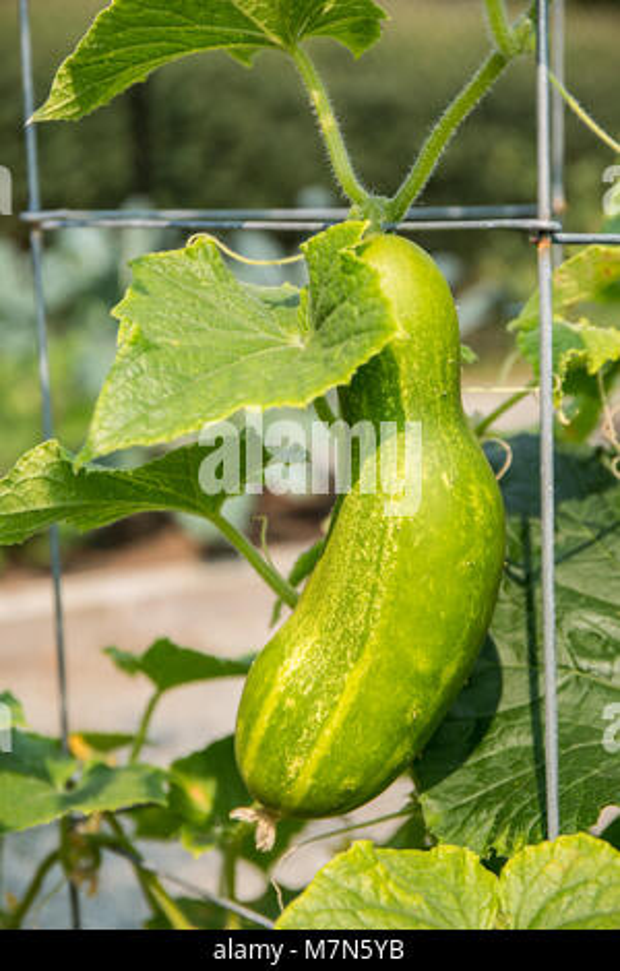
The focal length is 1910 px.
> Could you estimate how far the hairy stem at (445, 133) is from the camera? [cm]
55 cm
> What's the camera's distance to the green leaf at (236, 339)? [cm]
51 cm
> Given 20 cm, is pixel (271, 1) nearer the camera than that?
no
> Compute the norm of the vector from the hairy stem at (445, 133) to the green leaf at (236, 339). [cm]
10 cm
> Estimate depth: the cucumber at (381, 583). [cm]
53 cm
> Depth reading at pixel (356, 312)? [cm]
49 cm
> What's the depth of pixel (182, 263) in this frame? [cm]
53 cm
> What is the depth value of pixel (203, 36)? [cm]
56 cm
